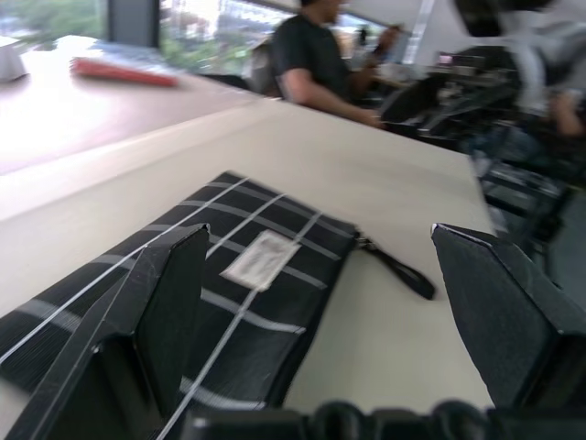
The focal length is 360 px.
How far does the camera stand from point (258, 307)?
0.643 feet

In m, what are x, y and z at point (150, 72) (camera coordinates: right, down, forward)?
(-0.222, -0.238, 0.581)

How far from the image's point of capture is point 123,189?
0.29 meters

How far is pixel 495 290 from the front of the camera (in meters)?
0.07

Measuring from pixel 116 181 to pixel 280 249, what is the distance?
0.15 metres

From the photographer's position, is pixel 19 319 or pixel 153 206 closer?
pixel 19 319

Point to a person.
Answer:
(311, 56)

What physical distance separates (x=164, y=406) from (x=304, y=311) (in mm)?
136

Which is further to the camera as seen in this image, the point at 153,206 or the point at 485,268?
the point at 153,206

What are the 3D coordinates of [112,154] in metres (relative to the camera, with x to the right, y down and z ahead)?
(-0.164, -0.062, 0.336)

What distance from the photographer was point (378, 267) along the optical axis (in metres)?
0.26

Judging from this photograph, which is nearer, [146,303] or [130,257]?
[146,303]

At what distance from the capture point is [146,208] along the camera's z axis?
0.27 metres

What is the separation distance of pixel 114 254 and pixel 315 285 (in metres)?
0.12

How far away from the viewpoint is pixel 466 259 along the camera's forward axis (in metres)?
0.09

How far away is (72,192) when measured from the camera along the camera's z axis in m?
0.27

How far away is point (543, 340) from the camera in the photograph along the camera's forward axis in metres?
0.06
